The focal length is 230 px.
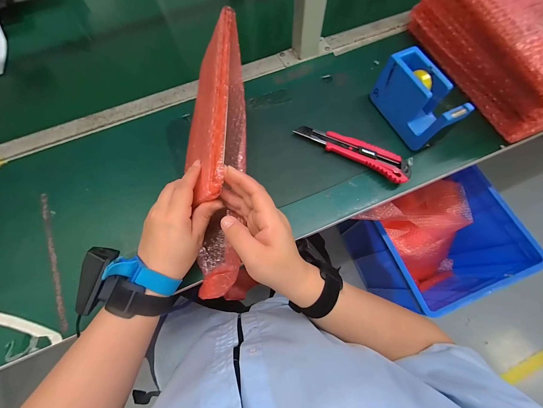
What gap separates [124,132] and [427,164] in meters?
0.521

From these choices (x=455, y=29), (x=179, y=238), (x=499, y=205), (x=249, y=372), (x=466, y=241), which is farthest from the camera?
(x=466, y=241)

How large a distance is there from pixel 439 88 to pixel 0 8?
0.842 meters

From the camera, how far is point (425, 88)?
0.308m

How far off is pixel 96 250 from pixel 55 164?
0.218 m

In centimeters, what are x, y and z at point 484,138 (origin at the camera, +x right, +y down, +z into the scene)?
(35.2, -10.8, 37.7)

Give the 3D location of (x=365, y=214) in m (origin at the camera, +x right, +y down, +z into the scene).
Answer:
(0.290, 0.032, 0.709)

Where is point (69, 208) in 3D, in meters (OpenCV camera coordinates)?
(-0.305, 0.007, 0.345)

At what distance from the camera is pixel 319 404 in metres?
0.166

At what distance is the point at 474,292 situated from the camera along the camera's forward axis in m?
0.620

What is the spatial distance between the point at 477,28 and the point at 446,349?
0.451 metres

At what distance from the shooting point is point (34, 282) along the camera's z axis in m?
0.309

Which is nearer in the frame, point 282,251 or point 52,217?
point 282,251

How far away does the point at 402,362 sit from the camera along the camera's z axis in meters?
0.248

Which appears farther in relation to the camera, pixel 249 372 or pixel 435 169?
pixel 435 169

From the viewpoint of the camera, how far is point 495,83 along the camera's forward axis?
0.351 metres

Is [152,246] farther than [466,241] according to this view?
No

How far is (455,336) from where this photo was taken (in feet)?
3.239

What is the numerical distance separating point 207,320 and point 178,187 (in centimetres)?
32.4

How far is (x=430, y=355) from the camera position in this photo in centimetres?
24.4

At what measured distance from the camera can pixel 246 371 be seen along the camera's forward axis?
19.6cm

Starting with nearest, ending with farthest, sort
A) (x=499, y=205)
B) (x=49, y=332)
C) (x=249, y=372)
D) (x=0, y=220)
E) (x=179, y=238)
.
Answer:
(x=249, y=372)
(x=179, y=238)
(x=49, y=332)
(x=0, y=220)
(x=499, y=205)

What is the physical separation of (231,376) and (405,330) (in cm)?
20.6
